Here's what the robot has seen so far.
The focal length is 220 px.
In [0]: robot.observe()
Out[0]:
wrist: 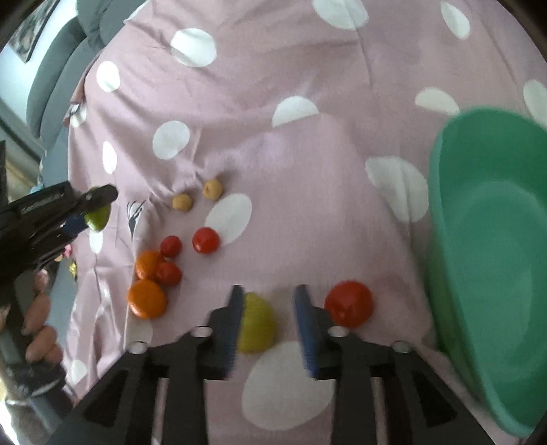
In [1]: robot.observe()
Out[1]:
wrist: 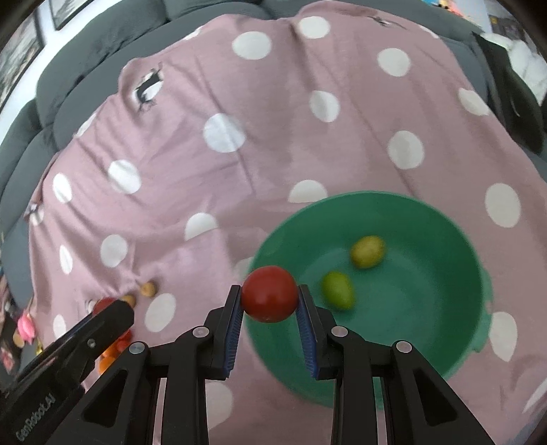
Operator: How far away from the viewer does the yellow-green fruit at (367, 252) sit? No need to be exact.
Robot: 222 millimeters.
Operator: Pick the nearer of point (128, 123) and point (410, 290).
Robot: It's point (410, 290).
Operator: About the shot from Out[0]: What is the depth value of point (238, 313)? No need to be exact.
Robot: About 91 millimeters.
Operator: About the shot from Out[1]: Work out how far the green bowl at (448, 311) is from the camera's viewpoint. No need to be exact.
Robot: Roughly 144 millimeters.
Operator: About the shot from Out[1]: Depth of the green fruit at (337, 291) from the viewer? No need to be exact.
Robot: 202 millimeters.
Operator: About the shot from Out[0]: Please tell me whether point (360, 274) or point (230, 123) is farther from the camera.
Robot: Point (230, 123) is farther.
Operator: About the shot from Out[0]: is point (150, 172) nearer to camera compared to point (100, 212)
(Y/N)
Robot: N.
